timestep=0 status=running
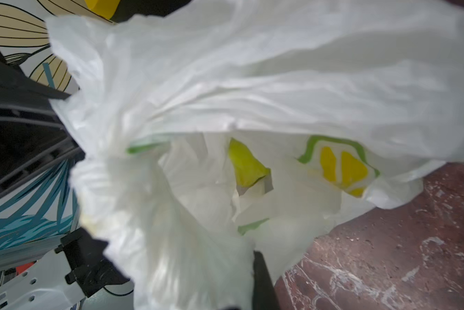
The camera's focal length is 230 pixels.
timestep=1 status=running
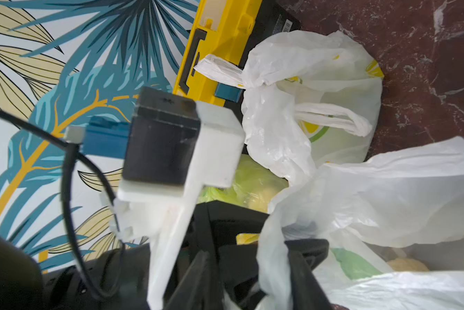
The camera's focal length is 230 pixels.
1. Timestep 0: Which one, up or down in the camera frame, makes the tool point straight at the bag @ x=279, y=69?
Up.
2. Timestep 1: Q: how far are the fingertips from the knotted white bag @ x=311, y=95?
0.270 m.
